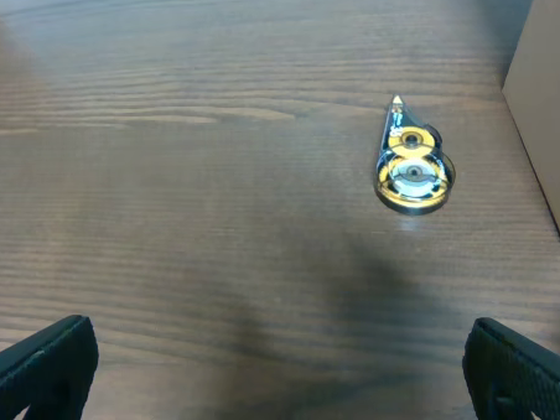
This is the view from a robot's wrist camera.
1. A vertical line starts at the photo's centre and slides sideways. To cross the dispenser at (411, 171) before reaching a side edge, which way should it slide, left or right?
right
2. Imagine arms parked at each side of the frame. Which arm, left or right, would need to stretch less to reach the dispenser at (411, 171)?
right
